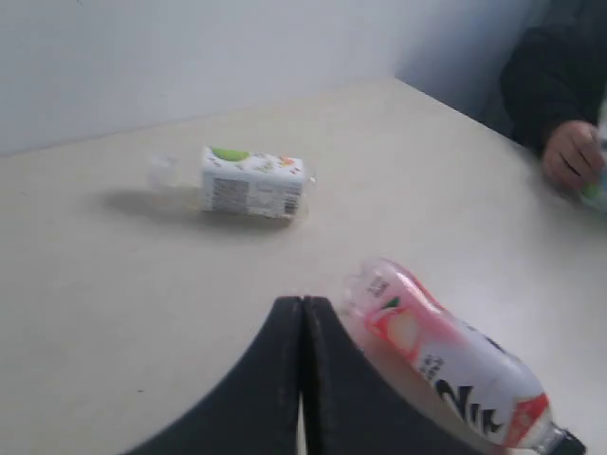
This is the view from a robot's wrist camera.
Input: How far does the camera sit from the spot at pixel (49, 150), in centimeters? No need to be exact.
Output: Its depth is about 57 cm.
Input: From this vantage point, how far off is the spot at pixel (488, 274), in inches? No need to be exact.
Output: Its depth is about 21 in.
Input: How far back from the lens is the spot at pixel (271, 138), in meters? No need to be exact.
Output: 0.70 m.
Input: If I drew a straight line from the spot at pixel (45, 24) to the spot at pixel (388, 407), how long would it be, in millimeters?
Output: Roughly 552 mm.
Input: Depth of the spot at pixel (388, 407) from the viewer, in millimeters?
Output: That's 71 mm.
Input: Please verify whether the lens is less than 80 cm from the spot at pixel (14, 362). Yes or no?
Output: yes
